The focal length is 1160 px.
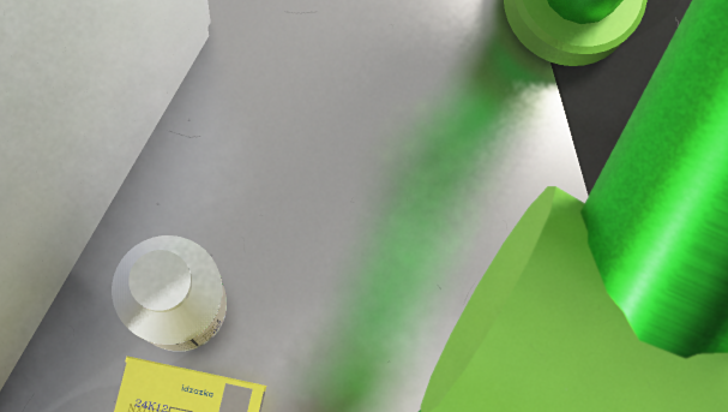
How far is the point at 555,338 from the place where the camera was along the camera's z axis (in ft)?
0.876

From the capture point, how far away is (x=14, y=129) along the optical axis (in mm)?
479

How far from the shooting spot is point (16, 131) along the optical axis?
48.2 cm

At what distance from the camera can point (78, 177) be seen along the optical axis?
620mm

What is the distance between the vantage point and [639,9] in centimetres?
74.7

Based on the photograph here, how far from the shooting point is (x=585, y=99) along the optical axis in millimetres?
773

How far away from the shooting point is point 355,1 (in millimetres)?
767

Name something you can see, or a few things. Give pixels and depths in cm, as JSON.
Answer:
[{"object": "bottle", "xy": [169, 293], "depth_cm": 57.7}]

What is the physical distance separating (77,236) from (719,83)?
0.505 meters

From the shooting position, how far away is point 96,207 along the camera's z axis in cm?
69.9

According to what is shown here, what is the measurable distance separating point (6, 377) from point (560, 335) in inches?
20.24

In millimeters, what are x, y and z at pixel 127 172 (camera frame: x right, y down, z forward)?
(-148, -21, 733)

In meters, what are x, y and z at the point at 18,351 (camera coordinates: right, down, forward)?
(-0.205, 0.086, 0.699)

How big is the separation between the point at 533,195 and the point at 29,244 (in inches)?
12.76
